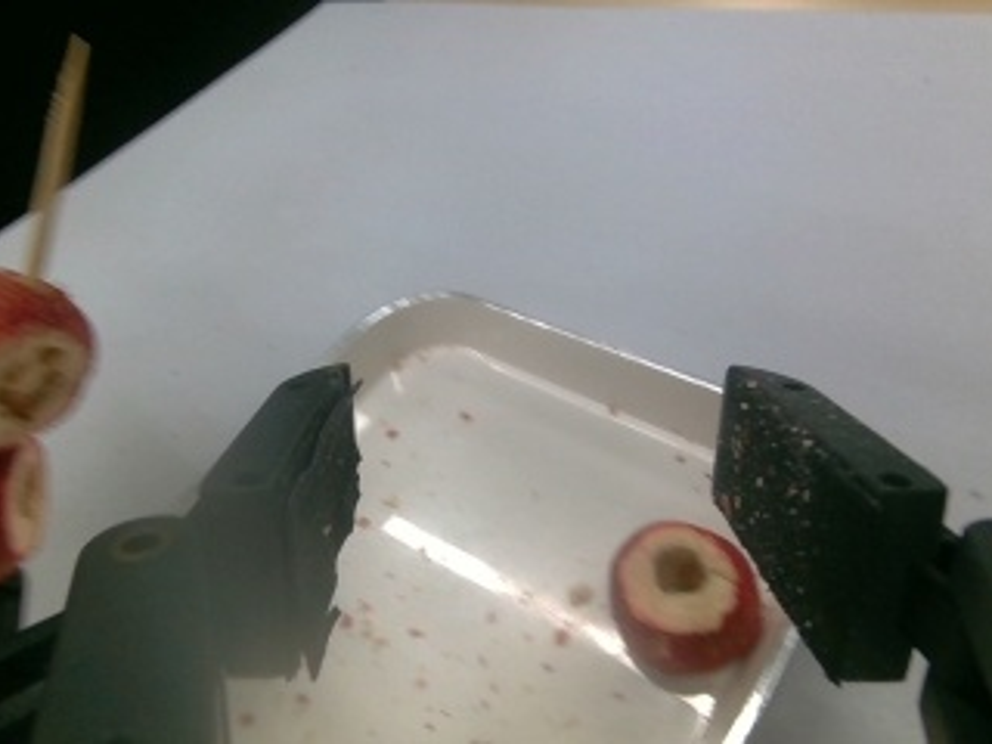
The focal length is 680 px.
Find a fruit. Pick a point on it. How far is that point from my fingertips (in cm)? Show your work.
Where the fingertips would meet: at (530, 410), depth ≈ 11.2 cm
Fruit: at (683, 596), depth ≈ 13.3 cm
Forward = object depth - fingertip depth = 13.3 - 11.2 = 2.1 cm
Right of the fingertips ≈ 3.2 cm
Down from the fingertips ≈ 3.8 cm
Total distance = √(forward² + right² + down²) = √(2.1² + 3.2² + 3.8²) = 5.4 cm
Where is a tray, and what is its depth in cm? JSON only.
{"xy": [537, 441], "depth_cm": 18.9}
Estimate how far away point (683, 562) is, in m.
0.139
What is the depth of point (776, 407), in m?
0.087
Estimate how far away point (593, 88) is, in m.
0.317
